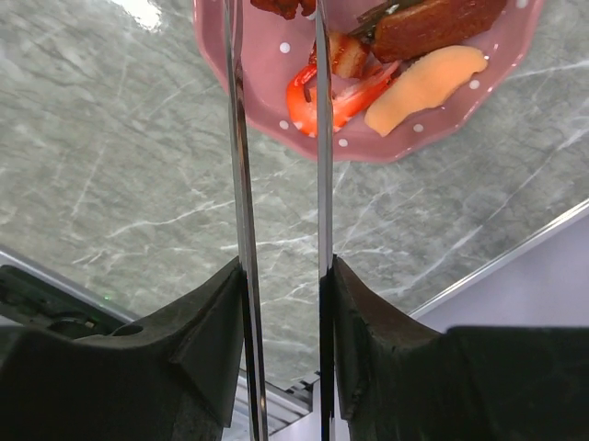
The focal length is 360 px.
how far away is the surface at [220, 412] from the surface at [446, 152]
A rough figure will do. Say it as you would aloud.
twenty-four centimetres
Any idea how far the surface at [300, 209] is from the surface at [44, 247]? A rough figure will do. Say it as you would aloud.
twenty-five centimetres
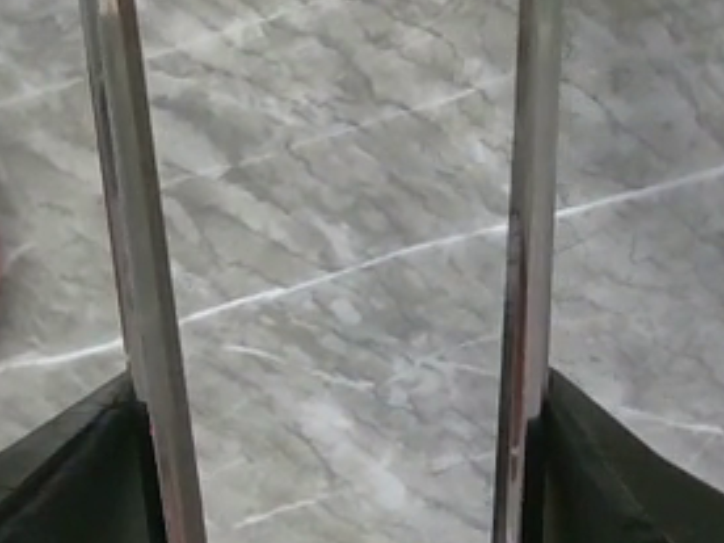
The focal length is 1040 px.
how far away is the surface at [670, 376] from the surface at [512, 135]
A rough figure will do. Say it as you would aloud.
nine centimetres
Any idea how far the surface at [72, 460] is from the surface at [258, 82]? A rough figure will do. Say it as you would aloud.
eighteen centimetres
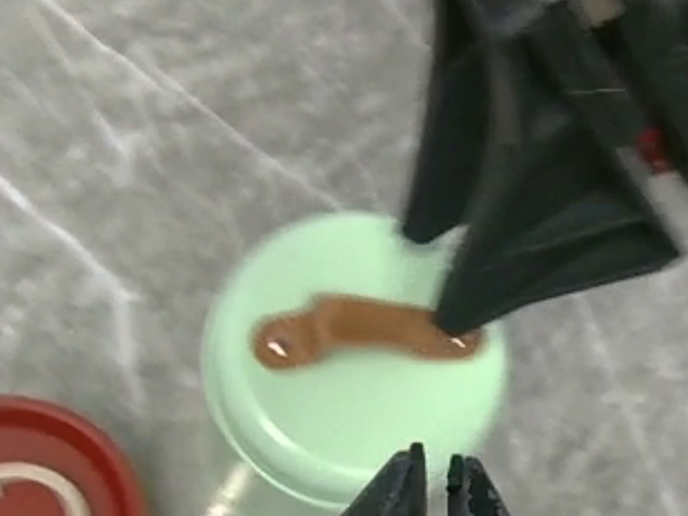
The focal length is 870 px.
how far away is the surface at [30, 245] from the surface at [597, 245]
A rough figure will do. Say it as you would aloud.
thirty-two centimetres
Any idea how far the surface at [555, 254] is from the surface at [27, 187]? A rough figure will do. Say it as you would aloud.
thirty-three centimetres
